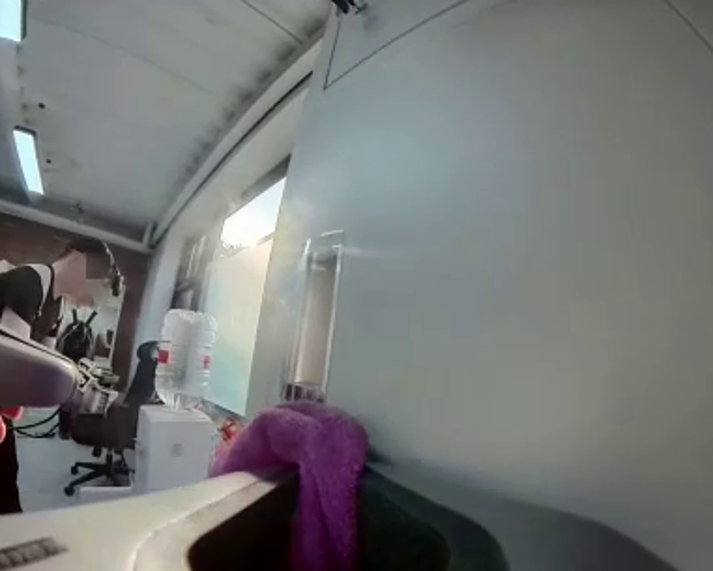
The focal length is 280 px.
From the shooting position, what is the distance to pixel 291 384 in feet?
0.52

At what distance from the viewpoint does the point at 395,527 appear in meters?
0.06

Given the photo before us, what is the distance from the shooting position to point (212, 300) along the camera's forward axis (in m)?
2.39

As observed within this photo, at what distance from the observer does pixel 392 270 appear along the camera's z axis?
0.14 m

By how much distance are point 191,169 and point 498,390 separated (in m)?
3.16

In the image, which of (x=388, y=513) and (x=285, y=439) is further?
(x=285, y=439)

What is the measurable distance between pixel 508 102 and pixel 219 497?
0.19m

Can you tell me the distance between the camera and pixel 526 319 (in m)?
0.09

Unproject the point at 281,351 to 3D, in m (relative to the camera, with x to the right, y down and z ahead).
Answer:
(-0.048, 0.042, 0.175)

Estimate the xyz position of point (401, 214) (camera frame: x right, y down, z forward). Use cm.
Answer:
(2.3, -3.6, 14.2)

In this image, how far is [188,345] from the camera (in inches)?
43.94

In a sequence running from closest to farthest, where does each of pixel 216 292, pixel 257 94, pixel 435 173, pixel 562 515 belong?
1. pixel 562 515
2. pixel 435 173
3. pixel 257 94
4. pixel 216 292

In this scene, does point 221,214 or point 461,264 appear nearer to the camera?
point 461,264

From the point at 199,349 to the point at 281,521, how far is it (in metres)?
1.28

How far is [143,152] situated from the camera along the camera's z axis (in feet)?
7.01

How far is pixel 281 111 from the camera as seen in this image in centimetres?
158.8

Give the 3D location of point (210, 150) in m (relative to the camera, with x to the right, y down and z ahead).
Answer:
(-1.202, -1.166, 2.115)

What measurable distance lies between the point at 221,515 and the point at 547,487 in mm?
95

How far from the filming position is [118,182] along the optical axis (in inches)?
97.72

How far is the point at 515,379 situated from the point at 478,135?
0.357 ft

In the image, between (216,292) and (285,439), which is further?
(216,292)

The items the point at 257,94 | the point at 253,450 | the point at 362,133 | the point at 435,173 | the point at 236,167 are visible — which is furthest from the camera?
the point at 236,167

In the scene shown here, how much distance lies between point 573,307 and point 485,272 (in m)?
0.03
